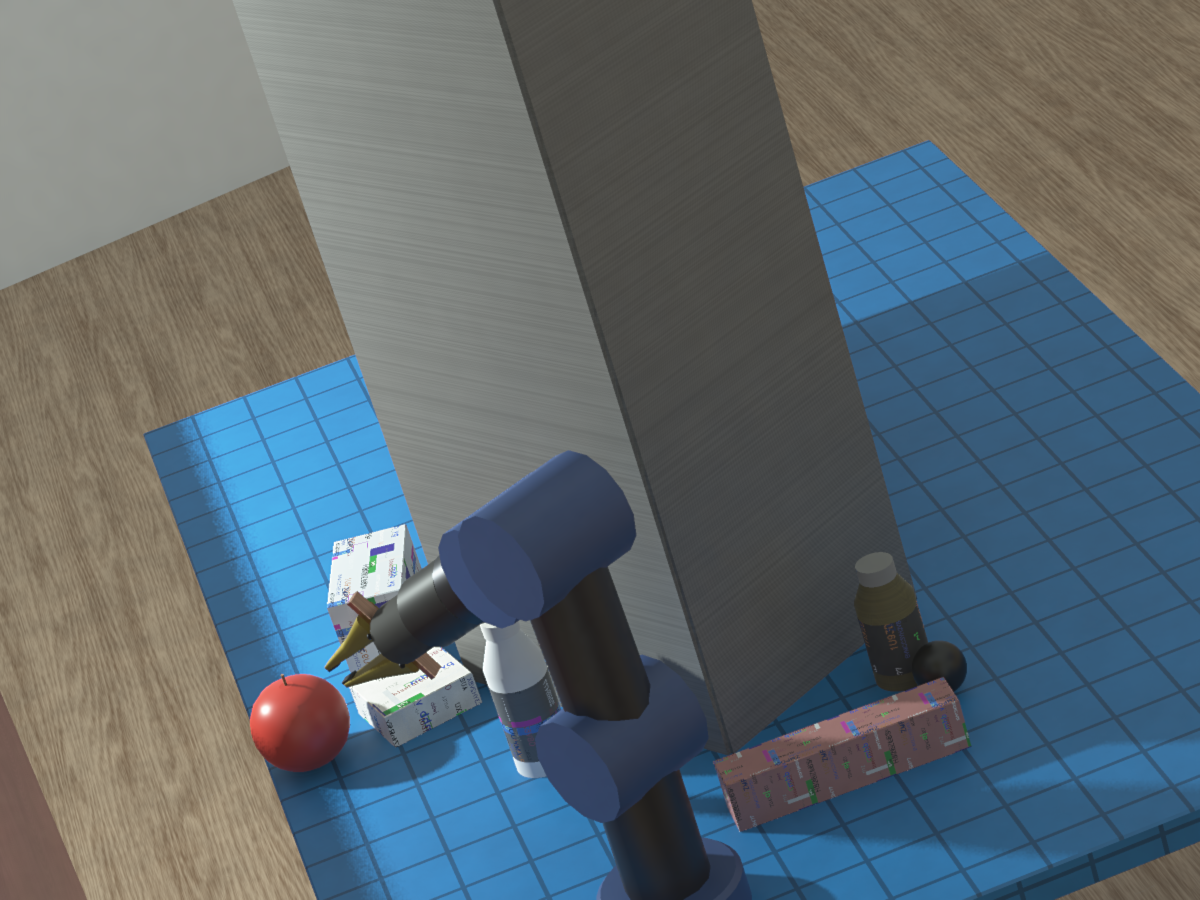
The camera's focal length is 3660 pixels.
Operator: Need the closer of the bottle seen at 888,621 and the spot at 298,522 to the camera.
Robot: the bottle seen at 888,621
Operator: Need the closer of the spot at 163,220 and the box seen at 417,699 to the camera.
Robot: the box seen at 417,699
Operator: camera to the ball seen at 939,664 distance pls
Robot: 9.2 feet
Operator: Depth estimate for the spot at 430,389, please.
Robot: 9.4 feet
Operator: Please report the distance between the lens and the spot at 494,725.
Robot: 9.8 feet
Operator: How far back from the lens is the spot at 1185,412?
Robot: 10.2 feet
Operator: The spot at 854,562 is how far from the camera?
Robot: 9.6 feet
Operator: Give me the depth of the spot at 982,670.
Robot: 9.4 feet
